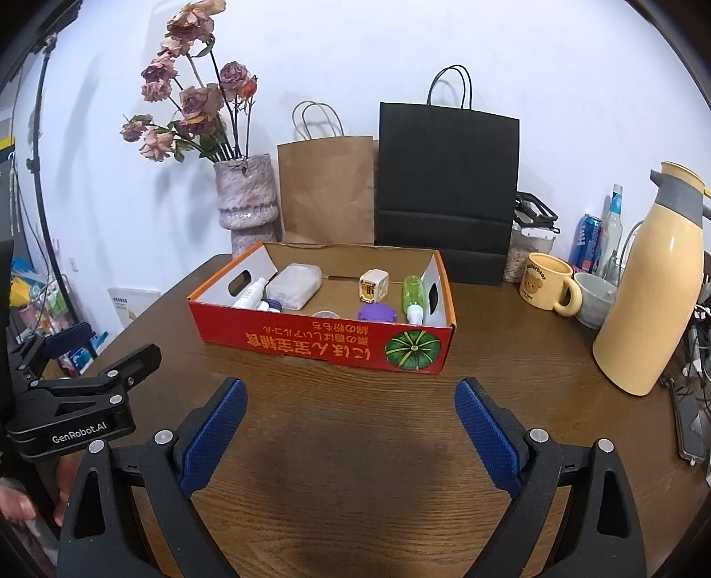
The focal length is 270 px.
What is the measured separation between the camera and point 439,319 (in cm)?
30.3

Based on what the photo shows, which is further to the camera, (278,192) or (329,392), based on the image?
(278,192)

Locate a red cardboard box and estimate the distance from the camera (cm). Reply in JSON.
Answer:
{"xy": [329, 344], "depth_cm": 29.5}

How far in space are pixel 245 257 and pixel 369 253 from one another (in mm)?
214

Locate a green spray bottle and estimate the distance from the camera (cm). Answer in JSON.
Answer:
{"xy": [413, 298], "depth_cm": 38.8}

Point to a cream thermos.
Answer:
(651,284)

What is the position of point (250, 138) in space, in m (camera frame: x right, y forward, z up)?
(-0.233, 0.515, 0.373)

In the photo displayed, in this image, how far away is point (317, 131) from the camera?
1.622 feet

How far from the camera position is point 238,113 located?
482 millimetres

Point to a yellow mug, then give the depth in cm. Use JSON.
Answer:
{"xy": [549, 286], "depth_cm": 38.0}

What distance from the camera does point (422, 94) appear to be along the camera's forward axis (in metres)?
0.41

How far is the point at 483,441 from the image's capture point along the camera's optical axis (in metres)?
0.08

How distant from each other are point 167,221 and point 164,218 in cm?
1.9

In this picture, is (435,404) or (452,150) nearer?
(435,404)

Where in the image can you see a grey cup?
(593, 299)

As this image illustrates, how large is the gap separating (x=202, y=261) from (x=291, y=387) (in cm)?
60.2

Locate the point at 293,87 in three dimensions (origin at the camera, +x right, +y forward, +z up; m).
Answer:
(-0.126, 0.444, 0.458)

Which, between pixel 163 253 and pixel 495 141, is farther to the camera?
pixel 163 253

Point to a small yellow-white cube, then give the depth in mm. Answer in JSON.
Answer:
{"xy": [373, 284], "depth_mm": 409}

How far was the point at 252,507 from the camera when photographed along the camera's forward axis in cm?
16.4

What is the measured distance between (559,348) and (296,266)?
17.30 inches

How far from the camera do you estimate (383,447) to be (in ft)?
0.72

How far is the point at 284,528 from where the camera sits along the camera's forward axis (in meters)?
0.15
